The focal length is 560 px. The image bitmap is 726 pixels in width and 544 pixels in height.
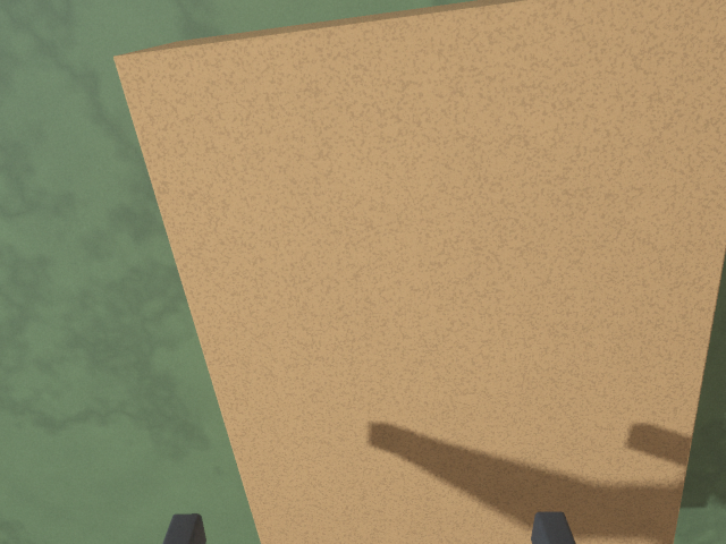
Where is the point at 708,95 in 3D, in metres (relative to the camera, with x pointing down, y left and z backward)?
(-0.042, -0.082, -0.132)

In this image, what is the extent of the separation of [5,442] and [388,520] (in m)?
0.18

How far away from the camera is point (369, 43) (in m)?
0.13

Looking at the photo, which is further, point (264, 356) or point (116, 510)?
point (116, 510)

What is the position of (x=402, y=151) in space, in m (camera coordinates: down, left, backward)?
(-0.030, -0.010, -0.140)

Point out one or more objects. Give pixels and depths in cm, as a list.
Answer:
- box [450,260]: 15.3 cm

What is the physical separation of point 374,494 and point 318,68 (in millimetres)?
141

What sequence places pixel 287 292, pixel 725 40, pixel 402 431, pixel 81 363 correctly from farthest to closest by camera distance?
pixel 81 363 → pixel 402 431 → pixel 287 292 → pixel 725 40

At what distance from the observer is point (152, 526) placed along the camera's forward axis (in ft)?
0.90

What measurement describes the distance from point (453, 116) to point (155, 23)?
0.10 m

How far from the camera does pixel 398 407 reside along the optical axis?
17.6 cm

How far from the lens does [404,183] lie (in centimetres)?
14.3

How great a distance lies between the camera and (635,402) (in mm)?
173

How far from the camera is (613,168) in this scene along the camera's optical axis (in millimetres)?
140

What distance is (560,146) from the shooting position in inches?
5.44

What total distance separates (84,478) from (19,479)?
0.103ft

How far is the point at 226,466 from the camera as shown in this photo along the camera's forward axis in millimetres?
256

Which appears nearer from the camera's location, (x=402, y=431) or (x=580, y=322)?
(x=580, y=322)
